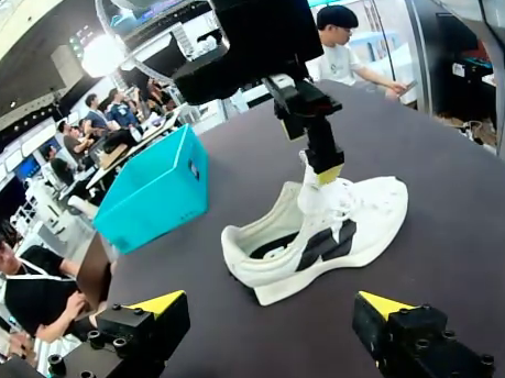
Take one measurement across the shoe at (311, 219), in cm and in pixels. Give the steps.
Actual size ≈ 14.2 cm
Edges: (285, 183), (345, 267)
Size in pixels = sqrt((345 - 285)^2 + (267 - 183)^2) = 103 px
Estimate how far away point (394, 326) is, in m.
0.065
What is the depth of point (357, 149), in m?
0.509
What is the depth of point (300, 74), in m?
0.151
